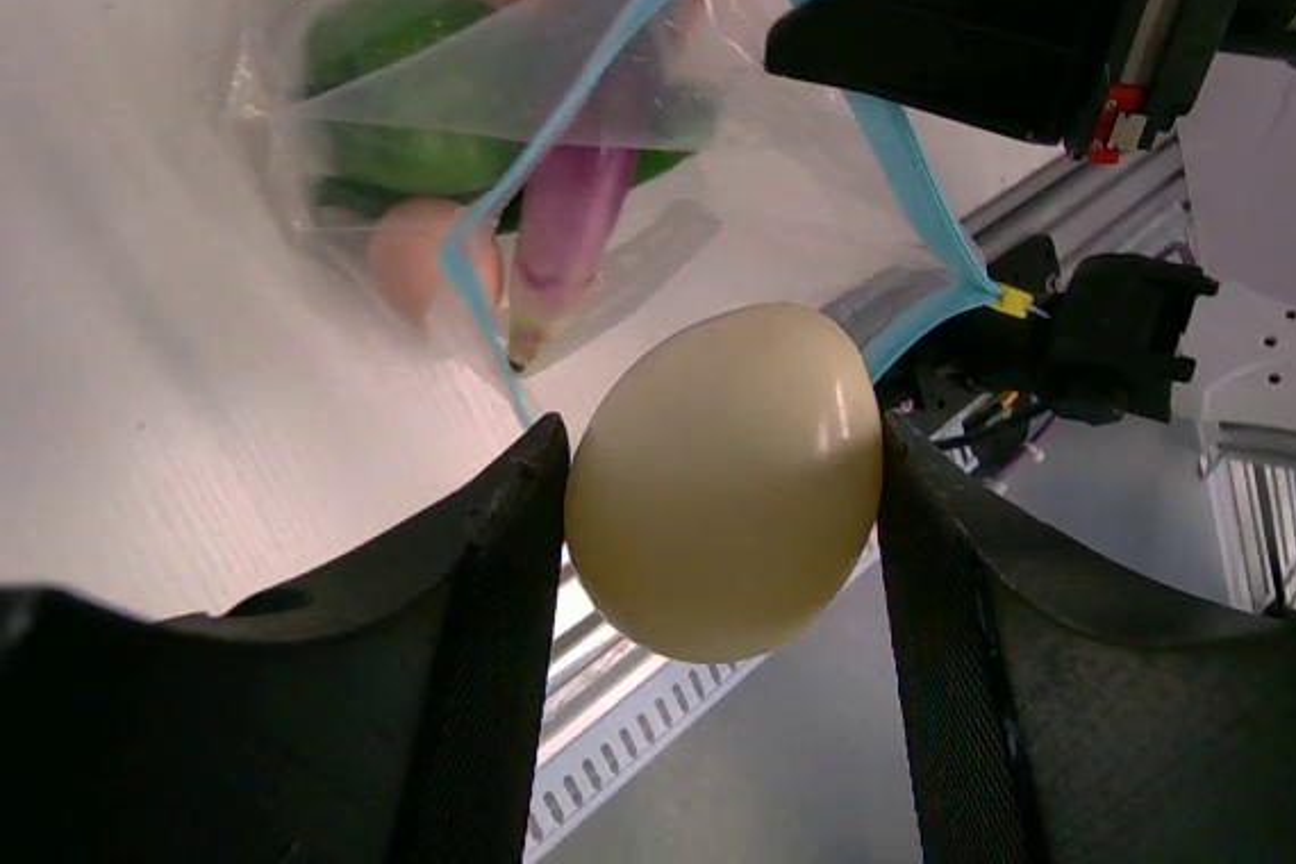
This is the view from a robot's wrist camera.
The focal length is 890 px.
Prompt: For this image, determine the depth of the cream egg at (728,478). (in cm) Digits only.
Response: 12.9

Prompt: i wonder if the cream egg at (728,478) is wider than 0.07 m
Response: Nope

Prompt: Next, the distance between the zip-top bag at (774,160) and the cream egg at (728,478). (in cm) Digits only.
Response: 37.4

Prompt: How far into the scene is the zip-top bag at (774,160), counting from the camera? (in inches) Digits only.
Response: 19.1

